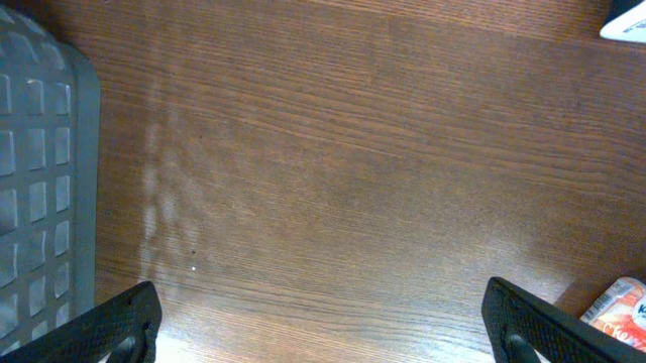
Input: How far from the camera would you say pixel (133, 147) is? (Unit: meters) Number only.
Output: 0.288
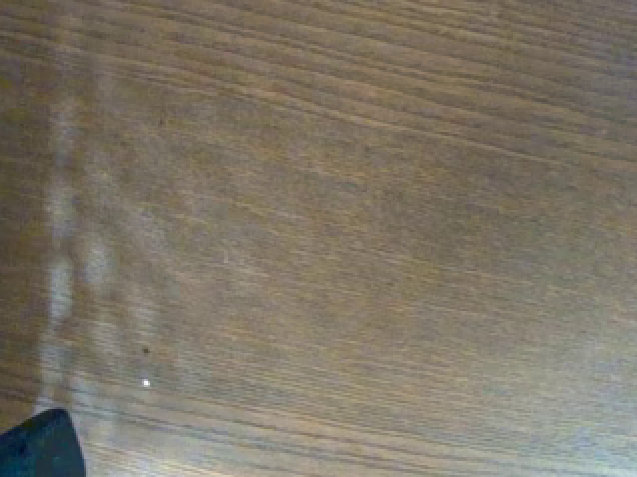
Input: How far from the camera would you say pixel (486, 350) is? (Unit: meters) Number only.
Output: 0.281
